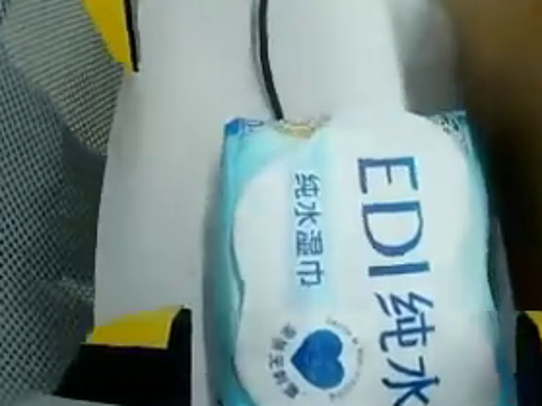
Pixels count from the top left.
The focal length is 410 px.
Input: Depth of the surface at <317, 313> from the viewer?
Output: 10.7 centimeters
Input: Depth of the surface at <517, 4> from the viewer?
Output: 11.9 centimeters
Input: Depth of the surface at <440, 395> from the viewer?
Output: 9.6 centimeters
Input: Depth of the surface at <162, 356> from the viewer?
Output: 8.8 centimeters
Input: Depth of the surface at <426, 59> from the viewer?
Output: 19.7 centimeters
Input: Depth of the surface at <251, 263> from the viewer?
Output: 11.5 centimeters
